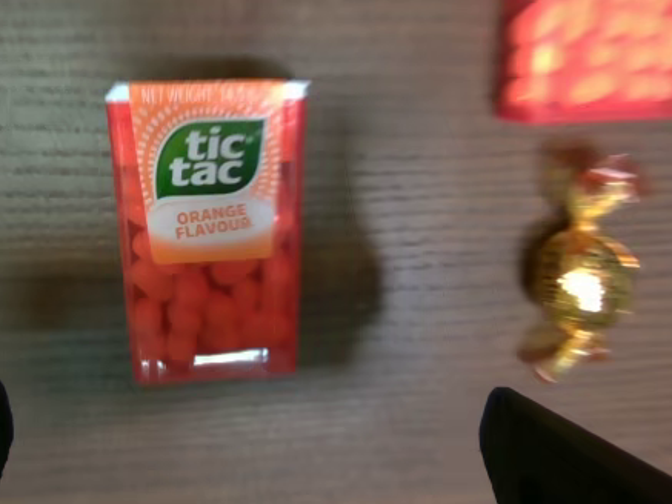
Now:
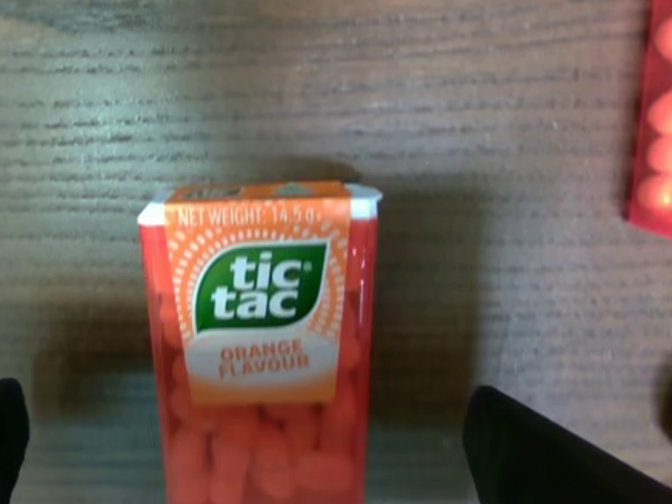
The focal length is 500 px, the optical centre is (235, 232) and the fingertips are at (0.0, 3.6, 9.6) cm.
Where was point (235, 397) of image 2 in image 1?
[190, 254]
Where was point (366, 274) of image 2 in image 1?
[297, 147]
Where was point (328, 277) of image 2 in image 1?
[266, 149]
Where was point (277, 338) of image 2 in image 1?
[225, 203]
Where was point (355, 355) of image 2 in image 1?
[288, 218]
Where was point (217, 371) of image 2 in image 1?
[174, 232]
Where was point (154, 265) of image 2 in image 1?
[120, 139]
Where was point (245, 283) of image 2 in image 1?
[198, 154]
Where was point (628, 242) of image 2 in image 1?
[496, 134]
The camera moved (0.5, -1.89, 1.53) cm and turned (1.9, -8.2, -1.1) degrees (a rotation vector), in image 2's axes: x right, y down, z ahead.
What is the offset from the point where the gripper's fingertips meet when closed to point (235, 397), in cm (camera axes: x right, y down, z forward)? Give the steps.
Match in image 1: (190, 254)
Lens distortion: small
With the camera's turn undone = (190, 254) rotated by (-1.9, 8.2, 1.1) degrees = (261, 270)
Disparity in y = 270 - 397 = -127 px
Pixels from centre = 270 - 232 = 38 px
Depth = (focal length × move down - pixels from centre × move ahead) / disparity = (500 × (-1.89) - 38 × 1.53) / (-127) = (-945 - 58.14) / (-127) = -1003.14 / (-127) = 7.9 cm
Right of the camera = (x - centre x) × depth / focal length = (235 - 235) × 7.9 / 500 = 0.0 cm
Down from the camera = (y - centre y) × depth / focal length = (397 - 232) × 7.9 / 500 = 2.6 cm
Offset = (right, down, depth) - fingertips = (0.0, 2.6, 7.9) - (0.0, 3.6, 9.6) = (0.0, -1.0, -1.7) cm
Is that point where the fingertips would close? maybe
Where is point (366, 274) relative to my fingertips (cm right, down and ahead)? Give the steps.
Match in image 1: (297, 147)
Lens distortion: small
With the camera's turn undone = (297, 147) rotated by (-1.9, 8.2, 1.1) degrees = (372, 164)
Disparity in y = 164 - 274 = -110 px
Pixels from centre = 164 - 232 = -68 px
Depth = (focal length × move down - pixels from centre × move ahead) / disparity = (500 × (-1.89) - (-68) × 1.53) / (-110) = (-945 - (-104.04)) / (-110) = -840.96 / (-110) = 7.6 cm
Right of the camera = (x - centre x) × depth / focal length = (366 - 235) × 7.6 / 500 = 2.0 cm
Down from the camera = (y - centre y) × depth / focal length = (274 - 232) × 7.6 / 500 = 0.6 cm
Offset = (right, down, depth) - fingertips = (2.0, 0.6, 7.6) - (0.0, 3.6, 9.6) = (2.0, -3.0, -2.0) cm
Is that point where the fingertips would close? no
